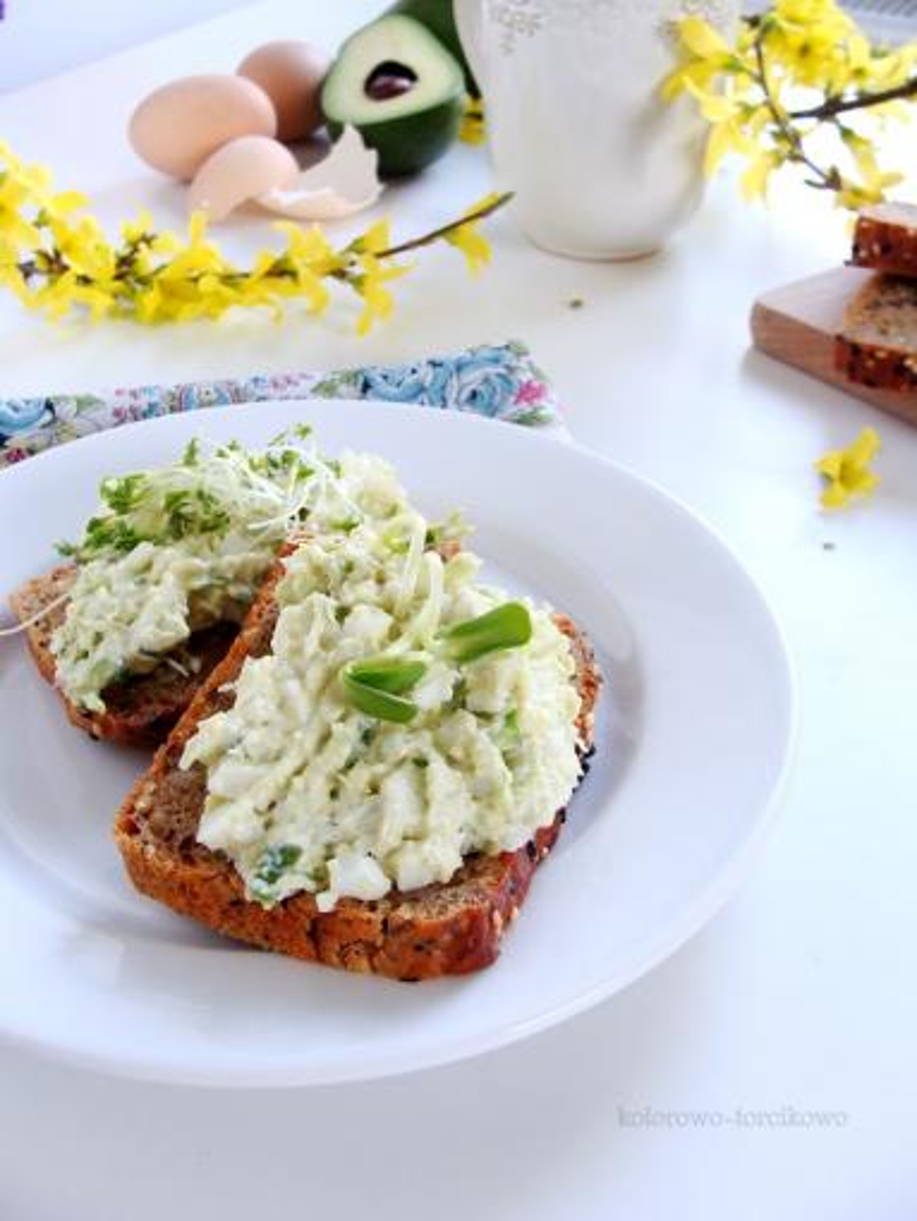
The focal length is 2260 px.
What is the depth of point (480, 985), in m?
0.507
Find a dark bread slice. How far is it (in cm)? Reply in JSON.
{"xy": [298, 920], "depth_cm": 51.4}
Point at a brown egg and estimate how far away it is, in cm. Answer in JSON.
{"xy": [197, 120], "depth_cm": 86.7}
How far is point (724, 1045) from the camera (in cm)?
52.7
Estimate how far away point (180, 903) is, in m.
0.536
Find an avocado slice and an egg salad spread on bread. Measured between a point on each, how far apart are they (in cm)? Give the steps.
Avocado slice: at (396, 94), depth: about 89.0 cm
Egg salad spread on bread: at (389, 724), depth: about 52.4 cm
Difference in the image plane: about 23.0 cm
Depth difference = 89.0 - 52.4 = 36.6 cm
Distance = sqrt(difference in the image plane^2 + depth difference^2) = sqrt(23.0^2 + 36.6^2) = 43.2 cm
